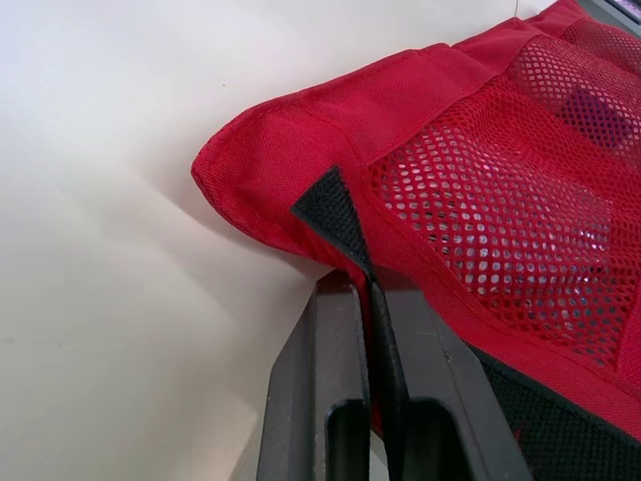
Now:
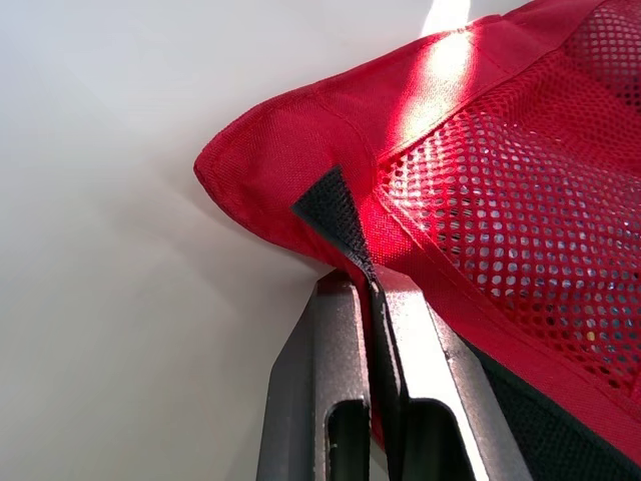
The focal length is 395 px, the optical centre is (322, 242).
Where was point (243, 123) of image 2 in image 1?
on the gripper
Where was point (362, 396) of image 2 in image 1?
on the gripper
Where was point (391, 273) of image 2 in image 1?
on the gripper
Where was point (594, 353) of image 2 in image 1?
moved
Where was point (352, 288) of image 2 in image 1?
on the gripper
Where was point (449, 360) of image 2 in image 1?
on the gripper
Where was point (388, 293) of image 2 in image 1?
on the gripper
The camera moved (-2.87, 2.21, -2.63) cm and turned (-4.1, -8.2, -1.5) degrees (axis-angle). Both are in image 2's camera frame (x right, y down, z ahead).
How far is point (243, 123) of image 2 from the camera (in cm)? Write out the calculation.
Same point in image 1: it moves with the camera, so can't triangulate
Estimated depth ≈ 9.9 cm
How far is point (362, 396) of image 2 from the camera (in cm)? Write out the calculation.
Same point in image 1: it moves with the camera, so can't triangulate
Estimated depth ≈ 5.7 cm
